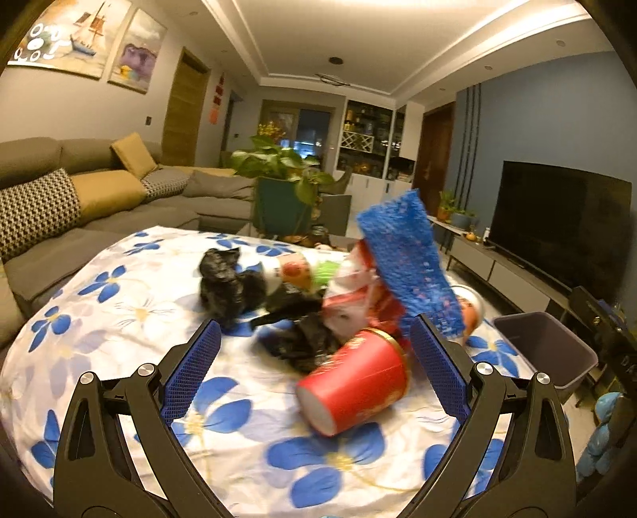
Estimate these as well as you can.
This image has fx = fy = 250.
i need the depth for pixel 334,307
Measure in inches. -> 9.5 in
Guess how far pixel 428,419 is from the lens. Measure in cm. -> 16.4 cm
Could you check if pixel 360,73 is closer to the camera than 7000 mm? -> yes
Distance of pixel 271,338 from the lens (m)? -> 0.252 m
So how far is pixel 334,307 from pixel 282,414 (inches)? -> 4.6 in
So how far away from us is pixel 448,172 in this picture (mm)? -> 2875 mm
